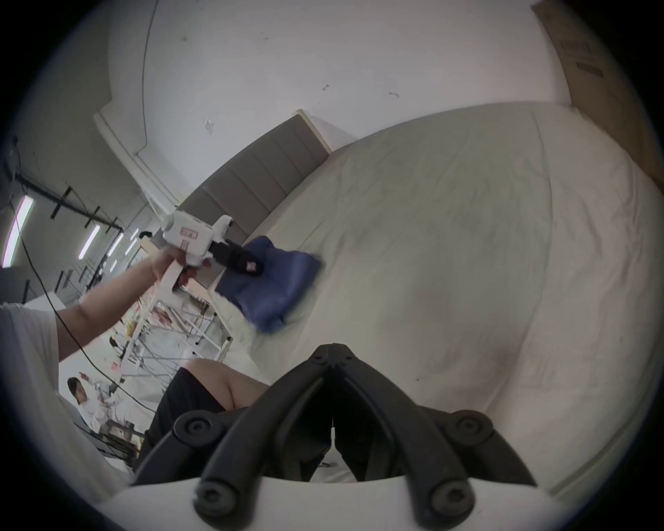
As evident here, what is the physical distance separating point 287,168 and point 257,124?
769 mm

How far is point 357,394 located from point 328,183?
748 mm

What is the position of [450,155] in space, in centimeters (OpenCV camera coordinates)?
(29.2, -27.3, 37.7)

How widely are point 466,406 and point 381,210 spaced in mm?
359

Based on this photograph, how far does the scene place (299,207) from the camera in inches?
28.13

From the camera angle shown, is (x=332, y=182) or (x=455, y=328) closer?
(x=455, y=328)

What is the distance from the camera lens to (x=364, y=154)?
2.426ft

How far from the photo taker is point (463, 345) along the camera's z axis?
0.156 meters

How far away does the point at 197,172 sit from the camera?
251.1 cm

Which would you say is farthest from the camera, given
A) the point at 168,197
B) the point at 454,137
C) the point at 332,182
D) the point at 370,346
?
the point at 168,197

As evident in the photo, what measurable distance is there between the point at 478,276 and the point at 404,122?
100.5cm

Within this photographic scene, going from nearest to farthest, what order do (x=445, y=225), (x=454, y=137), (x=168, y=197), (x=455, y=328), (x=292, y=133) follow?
1. (x=455, y=328)
2. (x=445, y=225)
3. (x=454, y=137)
4. (x=292, y=133)
5. (x=168, y=197)

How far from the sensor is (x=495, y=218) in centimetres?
21.3

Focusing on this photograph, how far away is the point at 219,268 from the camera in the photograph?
818mm

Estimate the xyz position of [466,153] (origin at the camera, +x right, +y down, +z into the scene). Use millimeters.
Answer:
(320, -268, 344)

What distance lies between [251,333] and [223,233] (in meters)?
0.215

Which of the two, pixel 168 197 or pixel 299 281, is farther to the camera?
pixel 168 197

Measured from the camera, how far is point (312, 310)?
311 mm

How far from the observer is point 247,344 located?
1.143 feet

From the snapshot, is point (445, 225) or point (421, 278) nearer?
point (421, 278)

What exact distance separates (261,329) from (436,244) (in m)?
0.326

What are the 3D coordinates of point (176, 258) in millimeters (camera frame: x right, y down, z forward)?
(-321, -16, 324)

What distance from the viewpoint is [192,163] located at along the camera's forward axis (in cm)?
233.1
